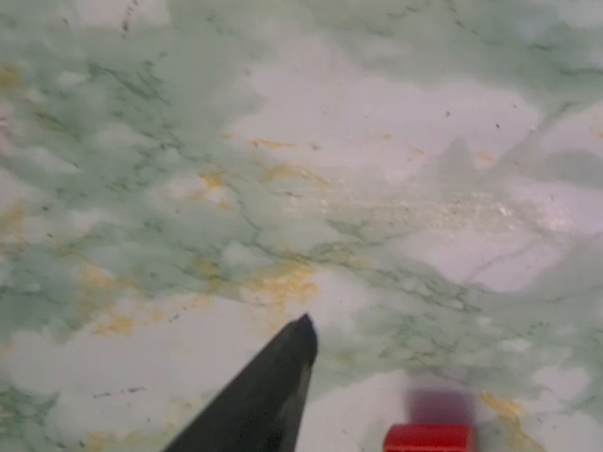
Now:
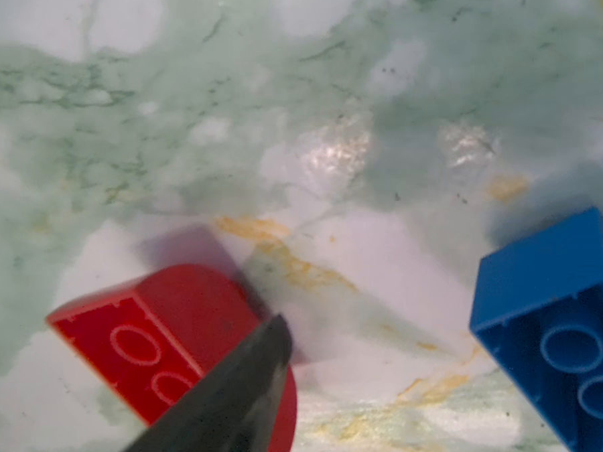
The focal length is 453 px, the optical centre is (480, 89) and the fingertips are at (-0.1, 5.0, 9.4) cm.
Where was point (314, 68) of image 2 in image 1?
out of view
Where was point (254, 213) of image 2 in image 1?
[510, 397]
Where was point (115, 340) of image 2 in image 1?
out of view
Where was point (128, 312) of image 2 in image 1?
out of view
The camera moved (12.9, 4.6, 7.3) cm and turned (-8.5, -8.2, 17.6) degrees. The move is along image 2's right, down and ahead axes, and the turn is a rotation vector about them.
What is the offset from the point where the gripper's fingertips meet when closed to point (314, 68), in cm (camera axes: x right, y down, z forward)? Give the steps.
Same point in image 1: out of view, so can't triangulate
Estimated depth ~ 9.9 cm
Right of the camera = (x - centre x) * depth / focal length = (314 - 480) * 9.9 / 453 = -3.6 cm
Down from the camera = (y - centre y) * depth / focal length = (68 - 89) * 9.9 / 453 = -0.5 cm
Offset = (right, down, depth) - fingertips = (-3.6, -0.5, 9.9) - (-0.1, 5.0, 9.4) = (-3.5, -5.5, 0.5) cm
Is that point where the fingertips would close? no
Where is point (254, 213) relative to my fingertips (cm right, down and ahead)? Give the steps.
Same point in image 1: (510, 397)
Lens distortion: small
Corrected for the turn = (510, 397) rotated by (8.5, 8.2, -17.6) degrees = (648, 285)
Shift in x = 648 - 254 = 394 px
Pixels from centre = 648 - 480 = 168 px
Depth = (focal length * move right - pixels from centre * move ahead) / shift = (453 * 12.9 - 168 * 7.3) / 394 = (5843.7 - 1226.4) / 394 = 4617.3 / 394 = 11.7 cm
Right of the camera ~ -5.9 cm
Down from the camera ~ 3.0 cm
Offset = (right, down, depth) - fingertips = (-5.9, 3.0, 11.7) - (-0.1, 5.0, 9.4) = (-5.8, -2.0, 2.3) cm
Is that point where the fingertips would close? no
